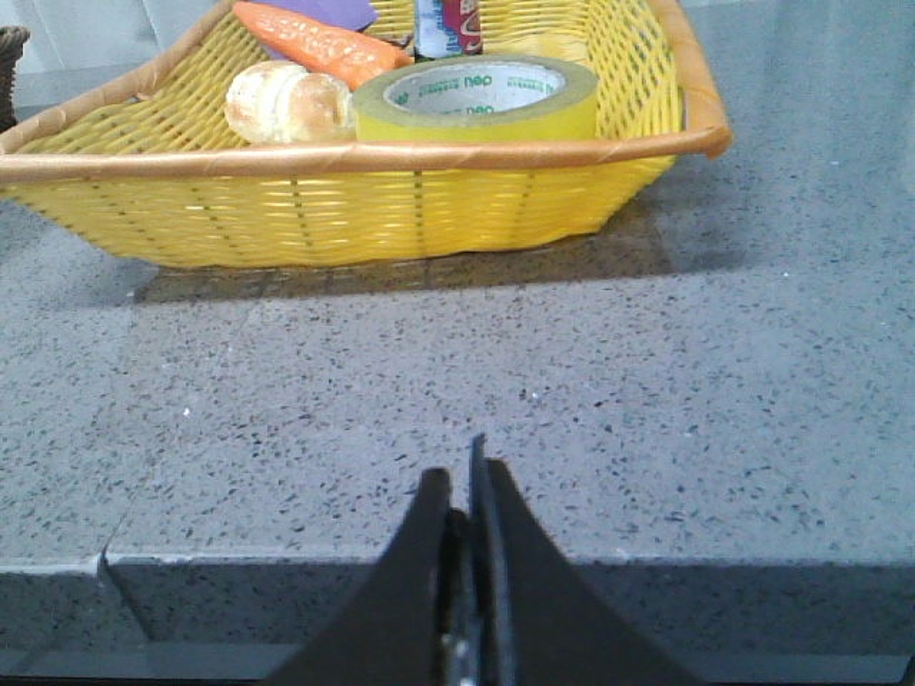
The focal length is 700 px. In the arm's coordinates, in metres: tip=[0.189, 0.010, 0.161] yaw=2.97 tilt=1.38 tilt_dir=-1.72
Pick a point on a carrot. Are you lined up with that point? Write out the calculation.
Carrot: pixel (318, 40)
Going straight down, the gripper lands: below the picture
Gap right in the picture ≈ -0.084 m
Gap up in the picture ≈ 0.381 m
Picture right, in the arm's axes = (cos(yaw), sin(yaw)) = (cos(2.97), sin(2.97)) = (-0.985, 0.171)
Picture up, in the arm's axes = (-sin(yaw), cos(yaw)) = (-0.171, -0.985)
Move = gap right × picture right + gap up × picture up = -0.084 × (-0.985, 0.171) + 0.381 × (-0.171, -0.985) = (0.018, -0.390) m
New position = tip + move = (0.189, 0.010) + (0.018, -0.390) = (0.207, -0.380) m
Distance to move = √(0.018² + (-0.390)²) = 0.390 m
Lined up (within 0.02 m)? 0.390 ≥ 0.02, so no
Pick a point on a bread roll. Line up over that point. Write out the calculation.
Bread roll: pixel (288, 105)
Going straight down, the gripper lands: below the picture
Gap right in the picture ≈ -0.092 m
Gap up in the picture ≈ 0.305 m
Picture right, in the arm's axes = (cos(yaw), sin(yaw)) = (cos(2.97), sin(2.97)) = (-0.985, 0.171)
Picture up, in the arm's axes = (-sin(yaw), cos(yaw)) = (-0.171, -0.985)
Move = gap right × picture right + gap up × picture up = -0.092 × (-0.985, 0.171) + 0.305 × (-0.171, -0.985) = (0.038, -0.316) m
New position = tip + move = (0.189, 0.010) + (0.038, -0.316) = (0.227, -0.306) m
Distance to move = √(0.038² + (-0.316)²) = 0.318 m
Lined up already (within 0.02 m)? 0.318 ≥ 0.02, so no
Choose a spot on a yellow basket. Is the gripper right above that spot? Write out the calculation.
Yellow basket: pixel (359, 200)
Going straight down, the gripper lands: below the picture
Gap right in the picture ≈ -0.041 m
Gap up in the picture ≈ 0.181 m
Picture right, in the arm's axes = (cos(yaw), sin(yaw)) = (cos(2.97), sin(2.97)) = (-0.985, 0.171)
Picture up, in the arm's axes = (-sin(yaw), cos(yaw)) = (-0.171, -0.985)
Move = gap right × picture right + gap up × picture up = -0.041 × (-0.985, 0.171) + 0.181 × (-0.171, -0.985) = (0.009, -0.185) m
New position = tip + move = (0.189, 0.010) + (0.009, -0.185) = (0.198, -0.175) m
Distance to move = √(0.009² + (-0.185)²) = 0.185 m
Lined up (within 0.02 m)? 0.185 ≥ 0.02, so no
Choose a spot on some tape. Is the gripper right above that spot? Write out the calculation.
Tape: pixel (479, 97)
Going straight down, the gripper lands: below the picture
Gap right in the picture ≈ 0.010 m
Gap up in the picture ≈ 0.289 m
Picture right, in the arm's axes = (cos(yaw), sin(yaw)) = (cos(2.97), sin(2.97)) = (-0.985, 0.171)
Picture up, in the arm's axes = (-sin(yaw), cos(yaw)) = (-0.171, -0.985)
Move = gap right × picture right + gap up × picture up = 0.010 × (-0.985, 0.171) + 0.289 × (-0.171, -0.985) = (-0.059, -0.283) m
New position = tip + move = (0.189, 0.010) + (-0.059, -0.283) = (0.130, -0.273) m
Distance to move = √((-0.059)² + (-0.283)²) = 0.289 m
Lined up (within 0.02 m)? 0.289 ≥ 0.02, so no
